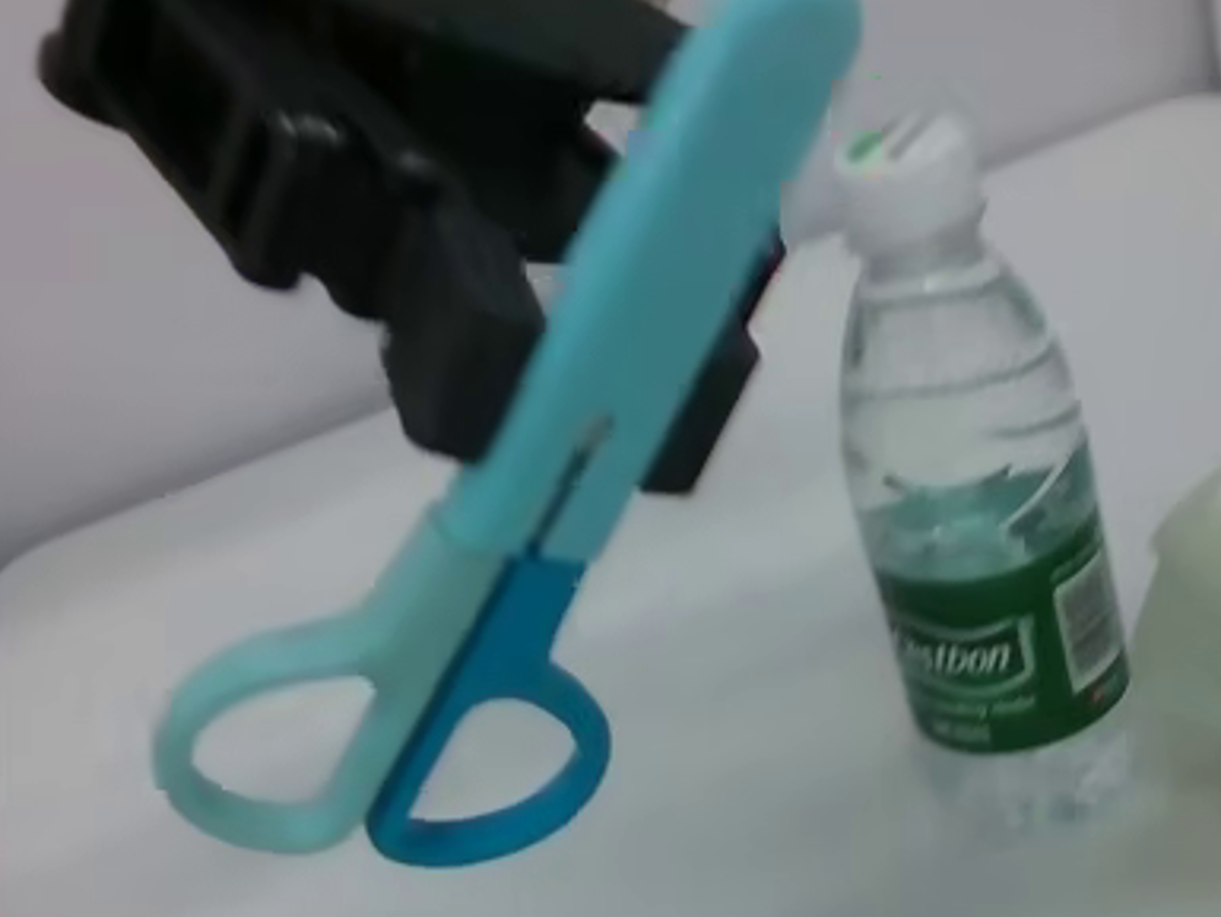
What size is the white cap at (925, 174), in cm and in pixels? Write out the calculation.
Actual span ≈ 3.1 cm
Endpoints: (840, 203), (976, 158)
Apparent span = √((976 - 840)² + (203 - 158)²) = 143 px
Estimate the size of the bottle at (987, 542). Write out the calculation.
Actual span ≈ 18.1 cm
Endpoints: (884, 128), (1058, 823)
Apparent span = √((1058 - 884)² + (823 - 128)²) = 716 px
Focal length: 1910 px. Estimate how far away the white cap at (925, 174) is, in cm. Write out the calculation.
Distance from the camera = focal length · actual span / apparent span = 1910 · 3.1 / 143 = 41.4 cm
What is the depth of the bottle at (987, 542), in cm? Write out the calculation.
Distance from the camera = focal length · actual span / apparent span = 1910 · 18.1 / 716 = 48.3 cm
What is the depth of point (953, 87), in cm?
88.2
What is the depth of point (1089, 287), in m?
0.77
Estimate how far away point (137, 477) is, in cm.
83.8
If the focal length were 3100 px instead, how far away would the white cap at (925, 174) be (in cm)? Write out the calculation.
Distance from the camera = focal length · actual span / apparent span = 3100 · 3.1 / 143 = 67.2 cm
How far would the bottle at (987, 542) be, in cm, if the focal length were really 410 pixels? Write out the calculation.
Distance from the camera = focal length · actual span / apparent span = 410 · 18.1 / 716 = 10.4 cm
